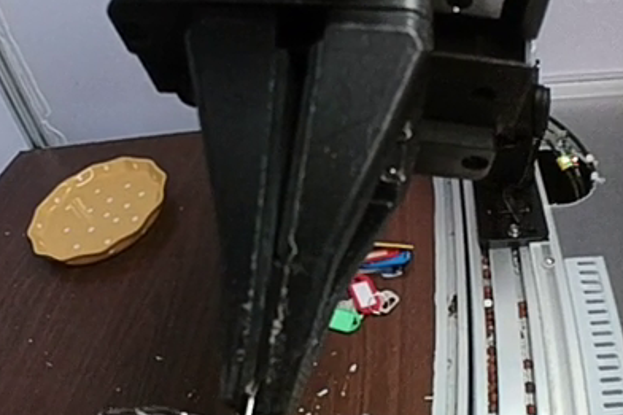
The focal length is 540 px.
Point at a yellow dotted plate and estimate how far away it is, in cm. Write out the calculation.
Location: (105, 207)
Opposite edges: (31, 245), (165, 179)
Size in the image = √((165 − 31)² + (245 − 179)²) = 149 px
Real size ≈ 19.5 cm
Depth = focal length × real size ÷ size in the image = 540 × 19.5 ÷ 149 = 70.7 cm
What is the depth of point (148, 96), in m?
0.862
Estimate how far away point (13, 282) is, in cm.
62.2
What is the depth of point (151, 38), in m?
0.121
